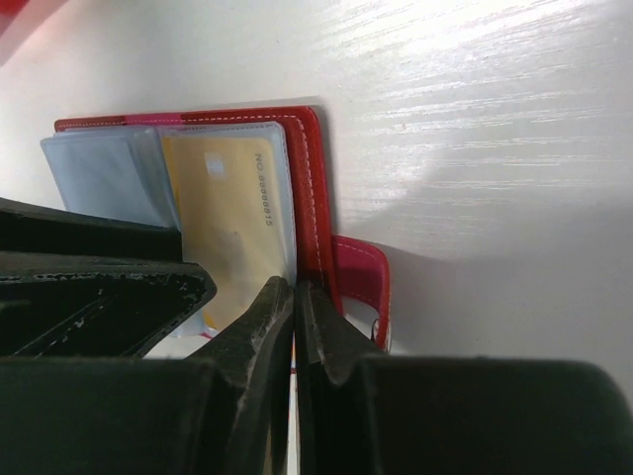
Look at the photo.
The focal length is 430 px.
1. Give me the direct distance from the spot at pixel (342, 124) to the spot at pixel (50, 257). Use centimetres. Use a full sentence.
The 3D distance between the spot at pixel (342, 124) and the spot at pixel (50, 257) comes to 9.9 cm.
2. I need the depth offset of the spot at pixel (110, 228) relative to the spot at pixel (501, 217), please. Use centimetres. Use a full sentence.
The spot at pixel (110, 228) sits deeper in the scene than the spot at pixel (501, 217), by 5.6 cm.
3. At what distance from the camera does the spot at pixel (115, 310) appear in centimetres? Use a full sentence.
The depth of the spot at pixel (115, 310) is 13.9 cm.
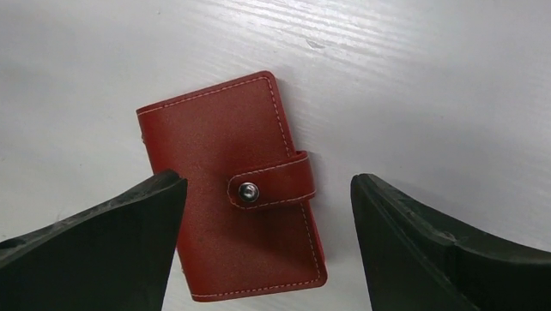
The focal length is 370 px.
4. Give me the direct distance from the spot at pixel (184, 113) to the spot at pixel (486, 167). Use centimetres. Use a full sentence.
The 3D distance between the spot at pixel (184, 113) and the spot at pixel (486, 167) comes to 14.3 cm.
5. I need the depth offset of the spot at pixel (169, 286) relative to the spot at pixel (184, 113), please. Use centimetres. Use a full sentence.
The spot at pixel (169, 286) sits deeper in the scene than the spot at pixel (184, 113), by 3.8 cm.
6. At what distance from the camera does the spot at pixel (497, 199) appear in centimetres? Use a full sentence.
The depth of the spot at pixel (497, 199) is 17.0 cm.
